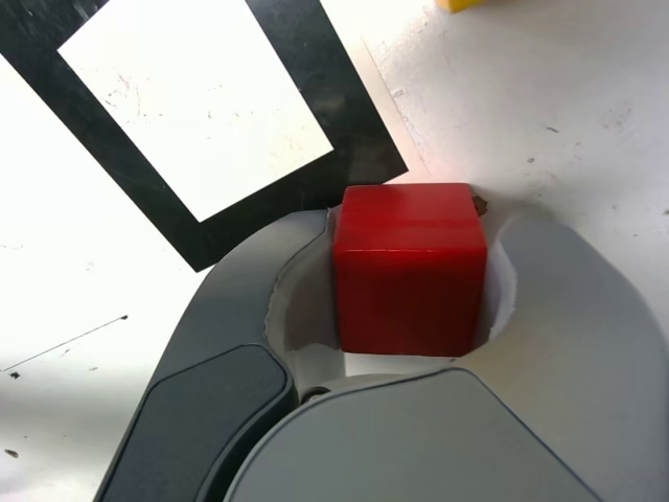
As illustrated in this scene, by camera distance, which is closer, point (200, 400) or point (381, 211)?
point (200, 400)

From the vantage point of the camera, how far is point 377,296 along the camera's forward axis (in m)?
0.109

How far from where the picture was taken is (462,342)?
113 millimetres

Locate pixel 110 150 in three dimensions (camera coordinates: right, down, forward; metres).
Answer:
(-0.079, -0.036, 0.145)

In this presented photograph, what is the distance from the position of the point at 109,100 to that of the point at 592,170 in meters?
0.157

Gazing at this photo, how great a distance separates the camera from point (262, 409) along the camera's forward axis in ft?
0.211

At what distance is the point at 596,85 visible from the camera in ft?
0.368

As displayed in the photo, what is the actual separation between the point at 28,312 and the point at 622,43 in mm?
261

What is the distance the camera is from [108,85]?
0.132 metres

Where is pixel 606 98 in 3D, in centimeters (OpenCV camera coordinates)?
(7.8, -4.3, 11.4)

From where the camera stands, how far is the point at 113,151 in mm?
145

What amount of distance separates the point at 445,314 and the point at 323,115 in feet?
0.231

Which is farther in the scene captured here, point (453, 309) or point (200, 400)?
point (453, 309)

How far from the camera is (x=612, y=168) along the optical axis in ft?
0.406

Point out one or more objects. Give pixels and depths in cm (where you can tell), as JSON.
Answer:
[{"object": "red cube", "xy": [410, 274], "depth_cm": 10.4}, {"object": "yellow cube", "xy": [462, 5]}]

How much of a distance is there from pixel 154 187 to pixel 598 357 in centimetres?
14.5

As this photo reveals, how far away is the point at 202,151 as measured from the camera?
140mm

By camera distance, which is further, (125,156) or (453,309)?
(125,156)
